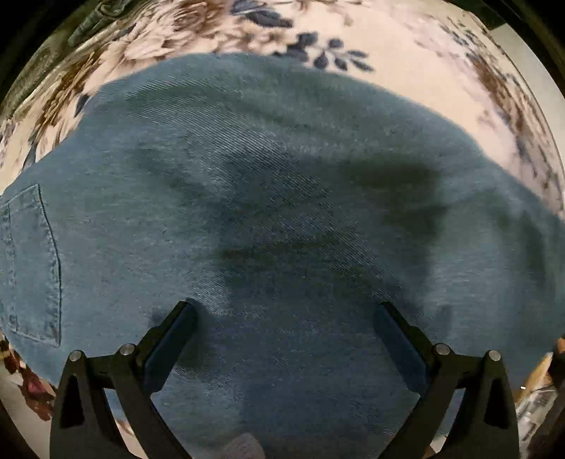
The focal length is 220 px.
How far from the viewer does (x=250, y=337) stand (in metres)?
0.103

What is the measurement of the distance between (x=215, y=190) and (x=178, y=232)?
0.027 metres

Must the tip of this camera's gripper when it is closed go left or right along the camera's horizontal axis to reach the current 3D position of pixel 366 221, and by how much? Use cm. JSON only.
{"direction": "right", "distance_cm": 4.1}

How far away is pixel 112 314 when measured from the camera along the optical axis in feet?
0.298

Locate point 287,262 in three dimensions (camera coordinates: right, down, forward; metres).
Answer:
(0.001, 0.012, 0.103)

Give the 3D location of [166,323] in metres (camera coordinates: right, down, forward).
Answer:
(-0.054, 0.039, 0.083)

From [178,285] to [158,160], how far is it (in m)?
0.065

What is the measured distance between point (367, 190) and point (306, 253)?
45 mm

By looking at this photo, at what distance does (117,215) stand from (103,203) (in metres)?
0.014

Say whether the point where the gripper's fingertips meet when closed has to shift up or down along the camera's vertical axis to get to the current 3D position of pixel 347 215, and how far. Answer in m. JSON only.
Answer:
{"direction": "up", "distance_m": 0.045}

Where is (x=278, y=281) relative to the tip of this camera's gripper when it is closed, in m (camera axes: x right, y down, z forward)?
(-0.003, -0.014, -0.028)

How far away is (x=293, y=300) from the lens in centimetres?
10.3

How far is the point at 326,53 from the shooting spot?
10.1cm

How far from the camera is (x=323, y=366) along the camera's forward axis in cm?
10.6

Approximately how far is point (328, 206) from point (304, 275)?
35mm

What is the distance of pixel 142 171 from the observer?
3.70 inches

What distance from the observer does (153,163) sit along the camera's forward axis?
0.310 ft

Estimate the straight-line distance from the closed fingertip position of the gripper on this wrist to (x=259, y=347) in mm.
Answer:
38

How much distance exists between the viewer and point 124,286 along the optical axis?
9.2 cm

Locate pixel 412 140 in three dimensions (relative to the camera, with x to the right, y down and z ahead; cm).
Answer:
(7.6, -5.8, 10.4)

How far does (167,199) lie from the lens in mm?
95

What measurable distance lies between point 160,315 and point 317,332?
0.083 meters
